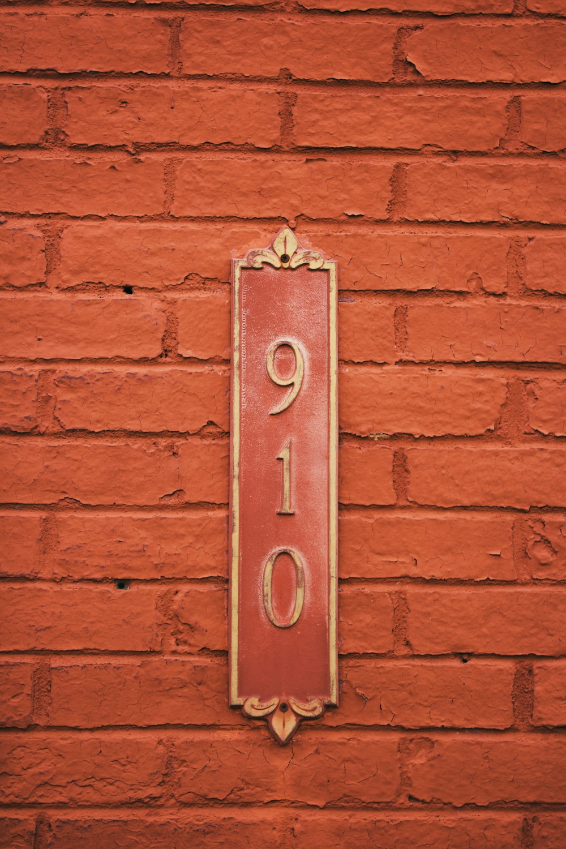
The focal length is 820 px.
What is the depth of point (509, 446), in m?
0.760
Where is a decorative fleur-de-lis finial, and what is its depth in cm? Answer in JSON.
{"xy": [284, 254], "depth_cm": 75.8}
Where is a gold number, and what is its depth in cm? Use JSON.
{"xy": [297, 591], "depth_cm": 73.6}
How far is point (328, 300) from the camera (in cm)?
75.6
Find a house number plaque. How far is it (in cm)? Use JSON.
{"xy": [284, 484], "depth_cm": 74.0}
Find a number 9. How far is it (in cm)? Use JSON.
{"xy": [286, 381], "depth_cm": 74.7}
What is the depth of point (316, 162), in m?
0.769
